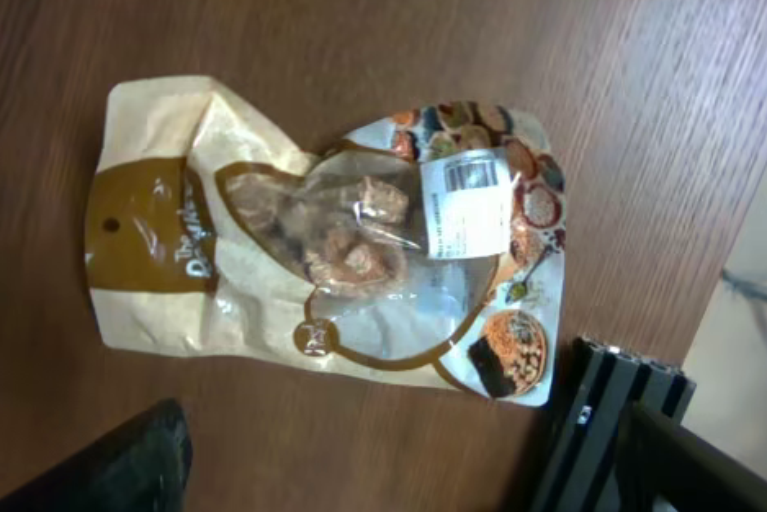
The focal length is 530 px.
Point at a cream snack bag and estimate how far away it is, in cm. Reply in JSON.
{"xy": [363, 264], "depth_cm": 25.1}
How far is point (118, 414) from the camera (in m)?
0.30
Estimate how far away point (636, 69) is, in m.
0.27
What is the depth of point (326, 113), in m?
0.28
